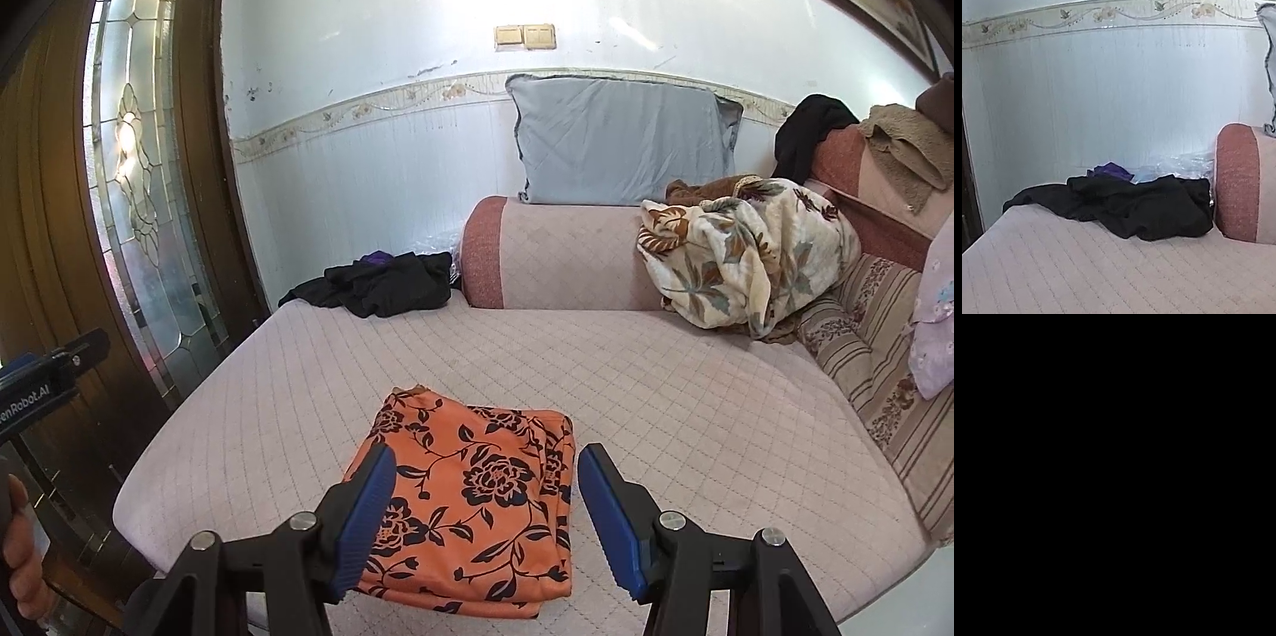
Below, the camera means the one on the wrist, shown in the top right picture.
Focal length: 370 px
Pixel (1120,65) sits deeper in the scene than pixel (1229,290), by 48 centimetres.
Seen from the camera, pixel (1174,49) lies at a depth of 102 centimetres.
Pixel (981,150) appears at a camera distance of 121 centimetres.
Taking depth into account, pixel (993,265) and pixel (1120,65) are 68 centimetres apart.
